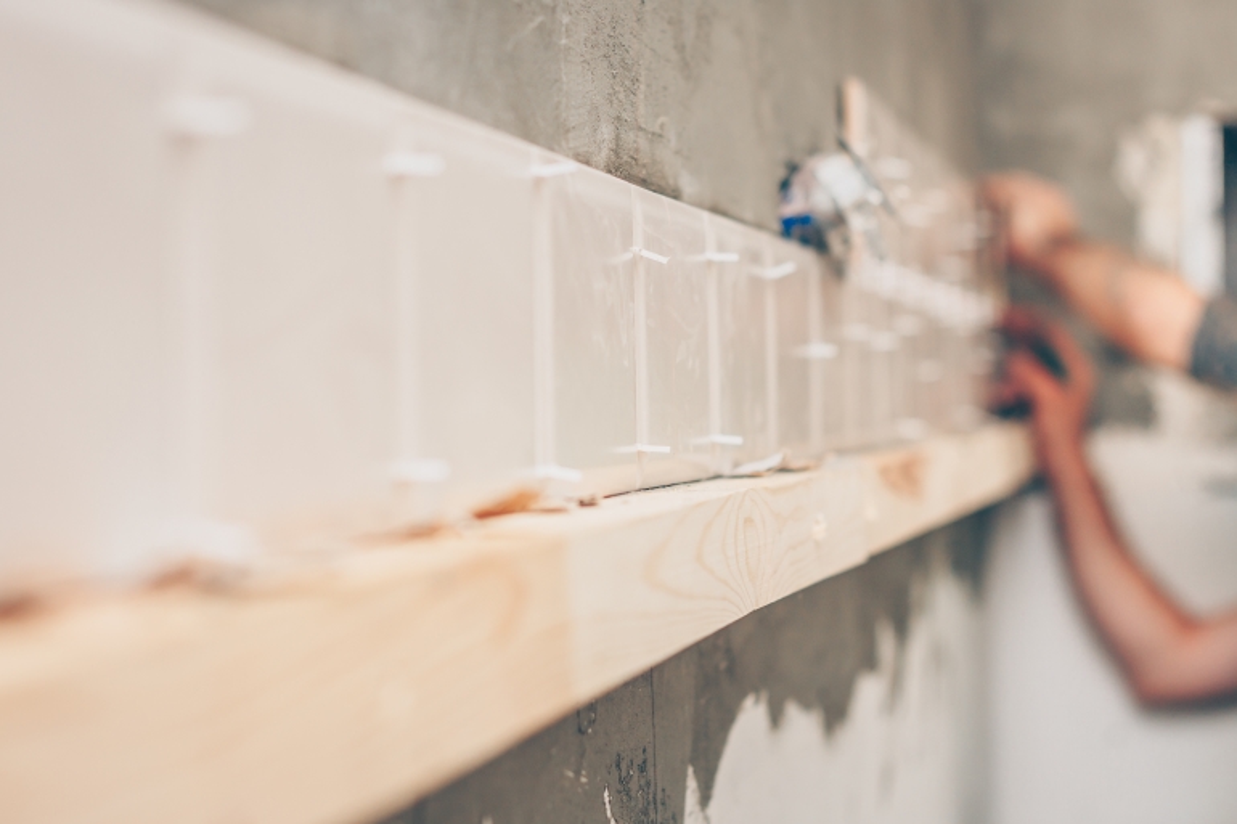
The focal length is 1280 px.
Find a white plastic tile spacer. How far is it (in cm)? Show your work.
Pixel: (208, 116)
Opposite edges: (164, 114), (253, 118)
Apparent size = √((253 - 164)² + (118 - 114)²) = 89 px
Actual size ≈ 2.2 cm
Depth = focal length × actual size / apparent size = 1280 × 2.2 / 89 = 31.6 cm
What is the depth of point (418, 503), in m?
0.346
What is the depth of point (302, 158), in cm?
33.0
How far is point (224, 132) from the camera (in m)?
0.319
